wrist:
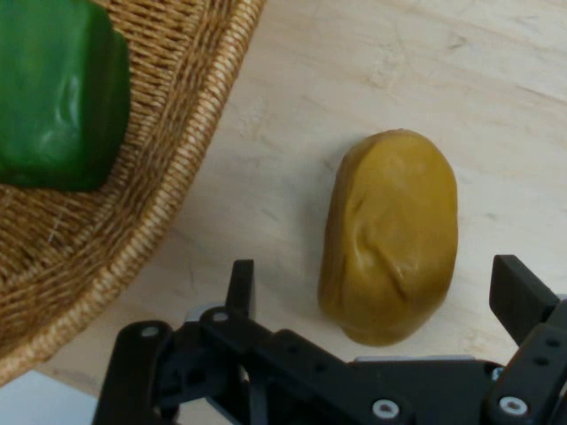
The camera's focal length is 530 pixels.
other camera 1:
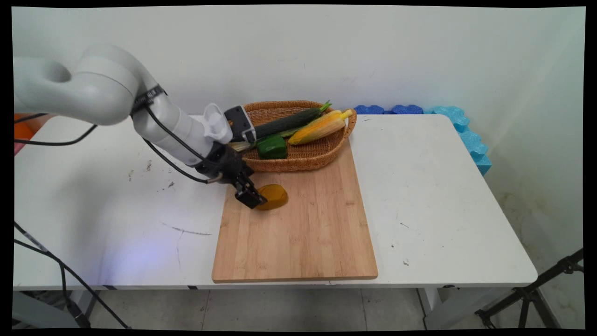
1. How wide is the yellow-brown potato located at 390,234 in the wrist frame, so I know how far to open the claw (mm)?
58 mm.
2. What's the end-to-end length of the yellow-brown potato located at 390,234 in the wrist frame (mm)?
98 mm.
